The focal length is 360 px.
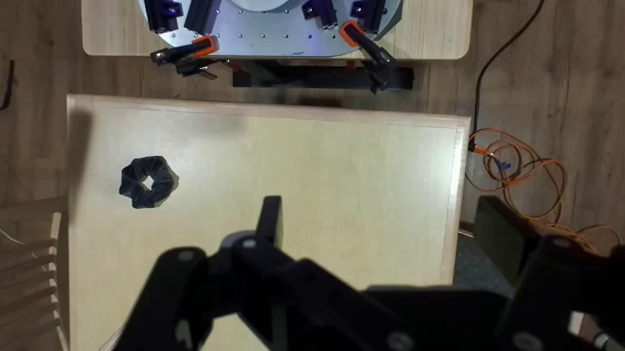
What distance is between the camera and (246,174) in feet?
2.179

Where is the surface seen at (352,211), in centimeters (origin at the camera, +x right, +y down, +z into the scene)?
(6.8, 6.4, 64.9)

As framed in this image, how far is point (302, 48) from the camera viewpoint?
605 millimetres

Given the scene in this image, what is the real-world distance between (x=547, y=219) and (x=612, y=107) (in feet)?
1.508

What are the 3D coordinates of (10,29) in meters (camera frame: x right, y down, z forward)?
(-1.300, -0.632, 1.534)

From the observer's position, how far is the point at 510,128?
134.4cm

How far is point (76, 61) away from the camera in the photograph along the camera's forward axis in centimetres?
152.2

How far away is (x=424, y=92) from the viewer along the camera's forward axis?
136.4 cm

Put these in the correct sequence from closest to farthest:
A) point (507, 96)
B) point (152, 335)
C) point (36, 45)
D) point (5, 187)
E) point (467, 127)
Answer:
point (152, 335) → point (467, 127) → point (507, 96) → point (36, 45) → point (5, 187)

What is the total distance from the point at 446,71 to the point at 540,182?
21.54 inches

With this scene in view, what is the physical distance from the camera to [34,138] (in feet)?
5.216

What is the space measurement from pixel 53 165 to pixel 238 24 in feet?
4.722

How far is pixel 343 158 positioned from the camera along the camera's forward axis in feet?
2.100

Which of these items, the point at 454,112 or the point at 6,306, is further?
the point at 454,112

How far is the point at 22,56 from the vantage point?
1.545 meters

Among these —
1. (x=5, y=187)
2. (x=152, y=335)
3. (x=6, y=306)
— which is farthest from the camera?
(x=5, y=187)

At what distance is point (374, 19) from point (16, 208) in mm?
906

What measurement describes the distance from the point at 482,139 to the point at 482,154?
5.8 cm

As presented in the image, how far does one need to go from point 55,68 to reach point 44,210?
931 millimetres

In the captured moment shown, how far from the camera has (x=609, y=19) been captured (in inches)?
49.95

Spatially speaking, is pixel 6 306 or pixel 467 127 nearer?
pixel 467 127

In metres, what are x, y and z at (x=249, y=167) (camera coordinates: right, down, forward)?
(-0.121, -0.016, 0.662)

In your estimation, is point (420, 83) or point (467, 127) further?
point (420, 83)
